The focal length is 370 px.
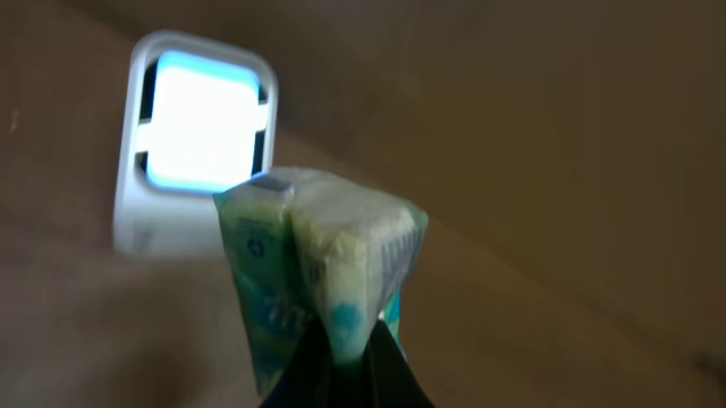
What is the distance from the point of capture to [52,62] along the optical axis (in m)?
0.26

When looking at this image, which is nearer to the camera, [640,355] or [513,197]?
[513,197]

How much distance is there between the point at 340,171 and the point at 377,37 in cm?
13.1

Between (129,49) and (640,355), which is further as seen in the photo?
(640,355)

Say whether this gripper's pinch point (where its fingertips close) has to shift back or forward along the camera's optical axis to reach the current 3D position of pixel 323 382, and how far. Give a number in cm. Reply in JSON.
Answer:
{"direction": "back", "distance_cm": 2.8}

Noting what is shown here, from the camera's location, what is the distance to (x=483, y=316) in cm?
37.4

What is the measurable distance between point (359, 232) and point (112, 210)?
0.24m

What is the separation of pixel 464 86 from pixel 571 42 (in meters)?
0.07

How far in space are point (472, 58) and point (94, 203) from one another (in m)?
0.28

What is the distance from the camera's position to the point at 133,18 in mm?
303

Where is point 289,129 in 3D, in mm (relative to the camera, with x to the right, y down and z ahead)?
(-65, -67, 340)

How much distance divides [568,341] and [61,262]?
48.6cm

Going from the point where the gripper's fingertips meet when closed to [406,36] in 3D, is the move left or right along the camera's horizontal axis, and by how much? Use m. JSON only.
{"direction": "right", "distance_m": 0.033}

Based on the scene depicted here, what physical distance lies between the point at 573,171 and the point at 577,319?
0.734 ft

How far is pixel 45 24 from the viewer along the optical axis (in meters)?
0.27

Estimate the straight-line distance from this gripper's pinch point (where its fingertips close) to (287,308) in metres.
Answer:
0.02

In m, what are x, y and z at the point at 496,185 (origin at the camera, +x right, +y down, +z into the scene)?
(0.130, -0.017, 0.351)

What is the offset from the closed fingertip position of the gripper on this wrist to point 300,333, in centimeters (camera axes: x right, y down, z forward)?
(-1.6, 0.2, 0.8)

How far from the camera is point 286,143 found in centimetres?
33.1

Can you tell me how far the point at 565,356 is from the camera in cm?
41.0

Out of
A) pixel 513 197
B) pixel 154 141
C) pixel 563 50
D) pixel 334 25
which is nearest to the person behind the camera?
pixel 154 141

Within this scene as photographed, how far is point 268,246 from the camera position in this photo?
9.3 centimetres

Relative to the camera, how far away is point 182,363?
0.787ft

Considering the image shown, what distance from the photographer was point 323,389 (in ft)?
0.21

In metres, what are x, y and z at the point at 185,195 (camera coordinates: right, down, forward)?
(-0.105, -0.004, 0.221)

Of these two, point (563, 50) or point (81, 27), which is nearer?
point (563, 50)

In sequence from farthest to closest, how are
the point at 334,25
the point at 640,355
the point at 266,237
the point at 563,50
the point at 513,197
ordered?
the point at 640,355
the point at 513,197
the point at 334,25
the point at 563,50
the point at 266,237
